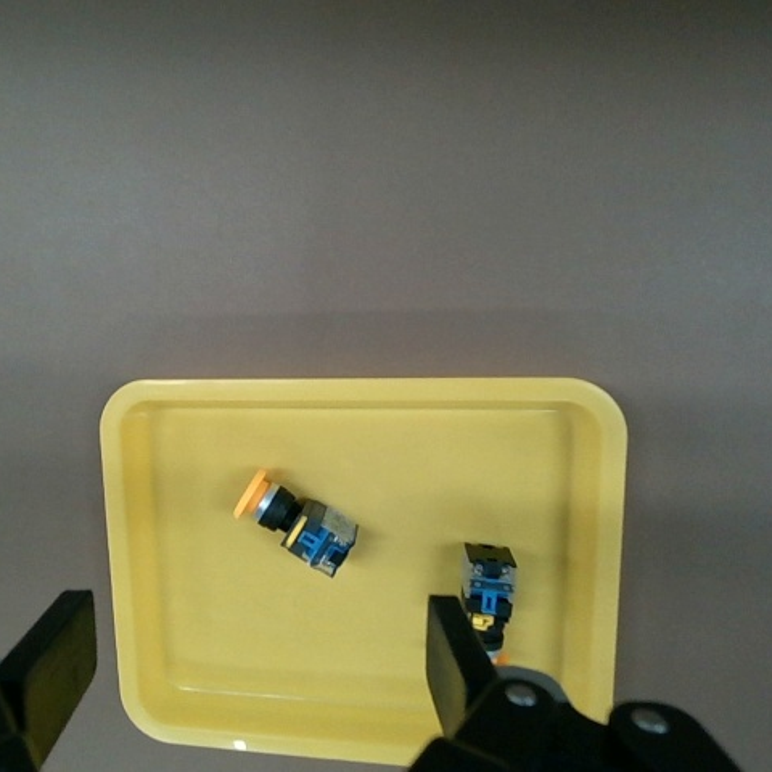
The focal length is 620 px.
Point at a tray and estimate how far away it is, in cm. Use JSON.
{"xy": [251, 652], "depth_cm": 45.2}
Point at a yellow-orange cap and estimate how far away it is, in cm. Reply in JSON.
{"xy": [256, 491], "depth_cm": 40.2}
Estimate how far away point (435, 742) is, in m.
0.090
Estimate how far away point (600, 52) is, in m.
0.364
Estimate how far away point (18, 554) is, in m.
0.474
